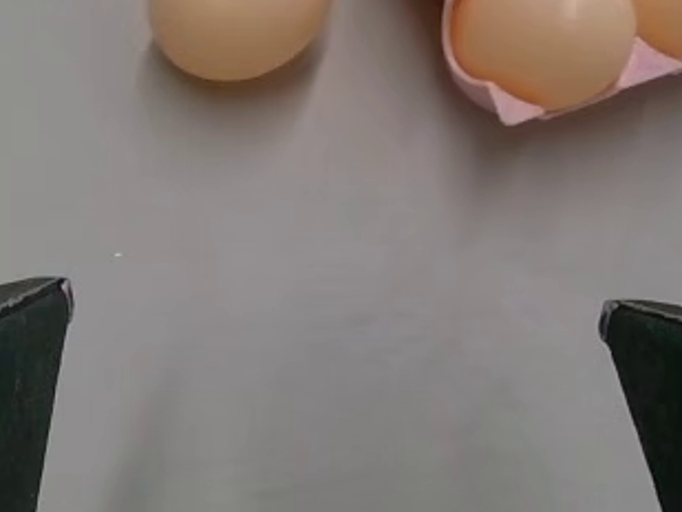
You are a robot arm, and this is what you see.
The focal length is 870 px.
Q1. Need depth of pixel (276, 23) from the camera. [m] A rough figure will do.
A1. 0.20 m

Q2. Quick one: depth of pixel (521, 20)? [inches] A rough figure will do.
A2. 8 in

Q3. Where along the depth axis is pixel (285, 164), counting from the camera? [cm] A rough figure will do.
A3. 21 cm

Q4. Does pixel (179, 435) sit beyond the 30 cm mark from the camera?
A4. No

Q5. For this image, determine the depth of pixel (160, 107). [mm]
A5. 209 mm

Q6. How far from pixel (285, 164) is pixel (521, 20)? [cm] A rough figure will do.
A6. 7 cm

